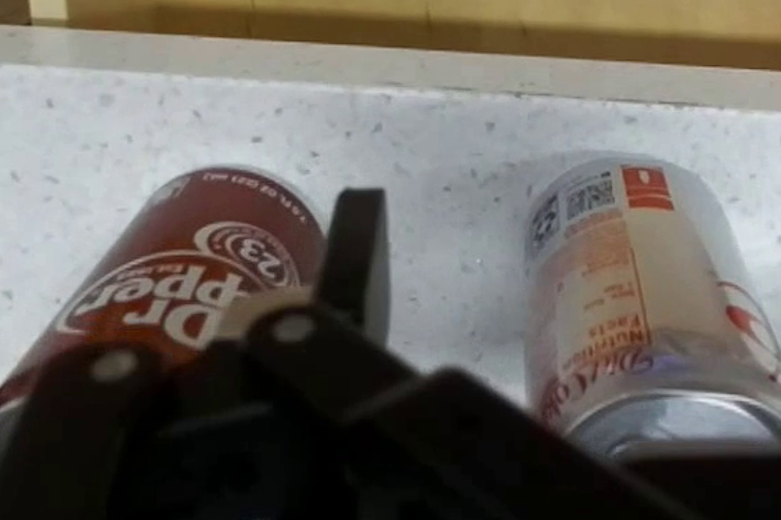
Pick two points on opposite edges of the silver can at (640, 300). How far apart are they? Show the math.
True size ≈ 5.3 cm
Endpoints: (525, 312), (755, 289)
Apparent size = sqrt((755 - 525)^2 + (312 - 289)^2) = 231 px
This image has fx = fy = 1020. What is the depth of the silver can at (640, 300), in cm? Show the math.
Depth = focal length * true size / apparent size = 1020 * 5.3 / 231 = 23.4 cm
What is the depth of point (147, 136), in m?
0.283
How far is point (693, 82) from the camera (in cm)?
28.8
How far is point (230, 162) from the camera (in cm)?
28.6
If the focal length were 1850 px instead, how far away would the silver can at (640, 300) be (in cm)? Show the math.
Depth = focal length * true size / apparent size = 1850 * 5.3 / 231 = 42.4 cm
